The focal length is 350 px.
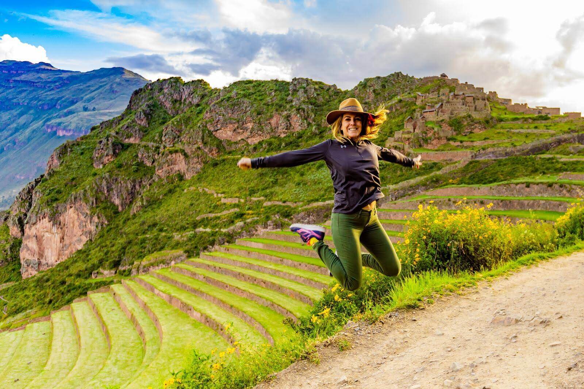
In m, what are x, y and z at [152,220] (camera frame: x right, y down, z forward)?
(-25.19, 4.70, 62.66)

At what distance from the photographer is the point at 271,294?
14.2m

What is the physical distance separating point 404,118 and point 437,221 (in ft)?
132

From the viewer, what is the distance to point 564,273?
19.7 feet

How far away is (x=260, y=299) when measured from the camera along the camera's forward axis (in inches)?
554

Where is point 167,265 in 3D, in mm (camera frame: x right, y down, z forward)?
(-13056, 7398, 36469)

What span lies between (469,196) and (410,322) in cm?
1619

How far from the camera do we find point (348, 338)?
464cm

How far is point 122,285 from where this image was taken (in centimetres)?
2712

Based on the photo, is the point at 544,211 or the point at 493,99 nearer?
the point at 544,211

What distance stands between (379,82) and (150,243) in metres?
47.1

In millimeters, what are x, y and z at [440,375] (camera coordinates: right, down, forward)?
(1438, 1753, 3375)

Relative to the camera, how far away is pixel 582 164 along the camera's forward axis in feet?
63.6

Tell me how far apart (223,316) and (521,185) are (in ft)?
54.0

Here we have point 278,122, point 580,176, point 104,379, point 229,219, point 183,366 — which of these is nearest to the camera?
point 183,366

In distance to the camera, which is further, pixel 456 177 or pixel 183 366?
pixel 456 177

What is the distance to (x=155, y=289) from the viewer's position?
69.3ft

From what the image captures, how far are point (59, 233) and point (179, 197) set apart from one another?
2744cm

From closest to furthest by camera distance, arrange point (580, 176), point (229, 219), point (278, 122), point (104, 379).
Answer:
1. point (104, 379)
2. point (580, 176)
3. point (229, 219)
4. point (278, 122)

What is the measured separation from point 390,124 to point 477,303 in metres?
42.0

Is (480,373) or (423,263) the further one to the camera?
(423,263)

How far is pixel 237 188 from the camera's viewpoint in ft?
188

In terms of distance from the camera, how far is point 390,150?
488cm
